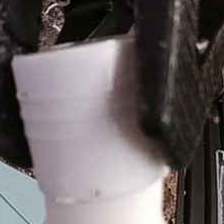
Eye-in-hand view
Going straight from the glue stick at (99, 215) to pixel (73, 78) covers 22 millimeters.
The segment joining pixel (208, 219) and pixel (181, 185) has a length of 52 millimeters.
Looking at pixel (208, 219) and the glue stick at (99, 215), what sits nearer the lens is the glue stick at (99, 215).
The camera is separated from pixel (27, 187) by 313 millimeters.
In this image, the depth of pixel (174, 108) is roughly 43 millimeters.
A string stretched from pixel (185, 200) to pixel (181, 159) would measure 355 millimeters.
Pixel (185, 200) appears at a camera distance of 382 millimeters.
